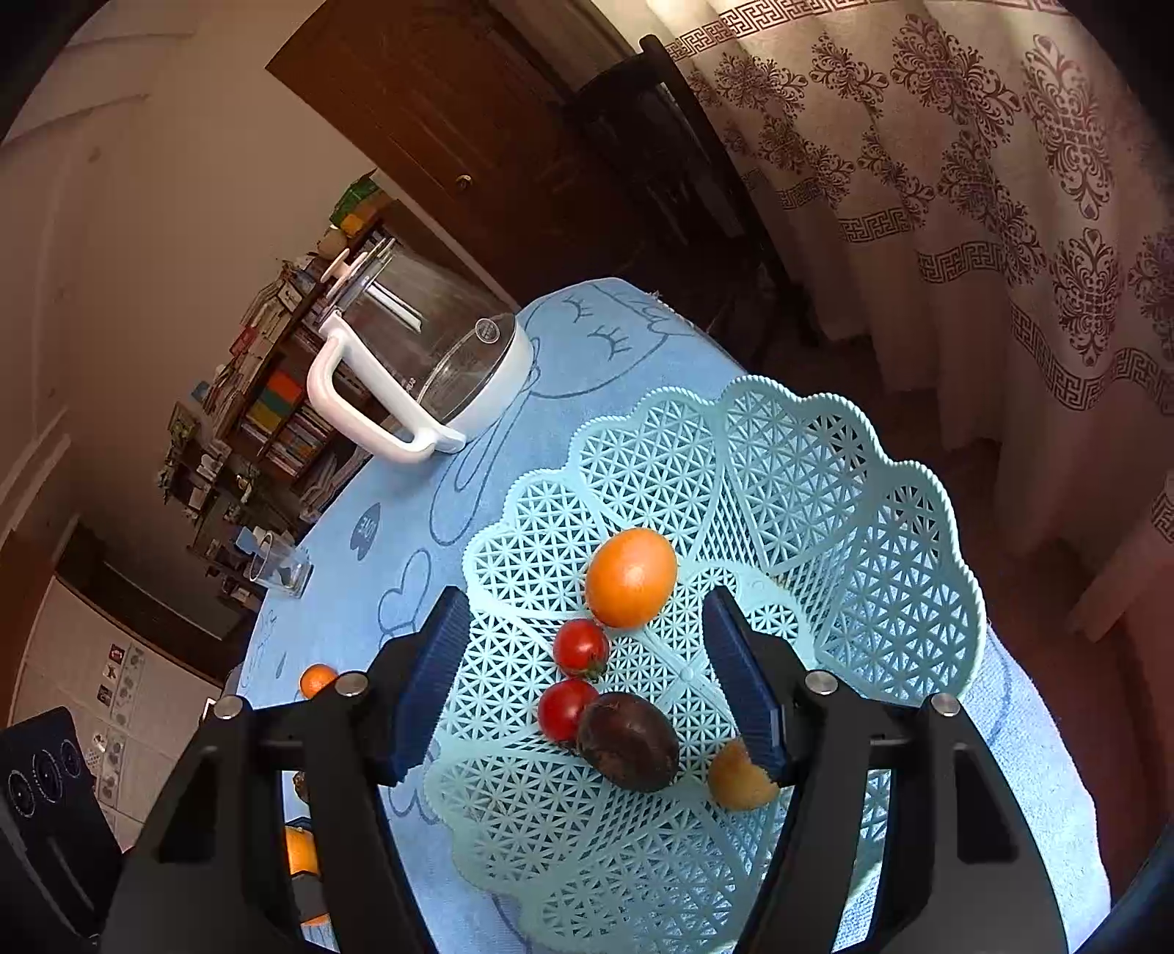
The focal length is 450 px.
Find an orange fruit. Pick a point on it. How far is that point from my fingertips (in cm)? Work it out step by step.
Where the fingertips would meet: pixel (585, 604), depth ≈ 12.9 cm
Orange fruit: pixel (633, 568), depth ≈ 18.0 cm
Forward = object depth − fingertip depth = 18.0 − 12.9 = 5.1 cm
Right of the fingertips ≈ 2.0 cm
Down from the fingertips ≈ -0.1 cm
Total distance = √(forward² + right² + down²) = √(5.1² + 2.0² + (-0.1)²) = 5.5 cm
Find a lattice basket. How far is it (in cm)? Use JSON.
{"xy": [776, 494], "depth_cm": 16.9}
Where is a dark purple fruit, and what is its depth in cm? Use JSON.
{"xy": [629, 743], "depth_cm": 13.6}
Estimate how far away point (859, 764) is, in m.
0.051
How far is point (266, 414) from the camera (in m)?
1.995
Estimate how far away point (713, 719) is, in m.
0.150
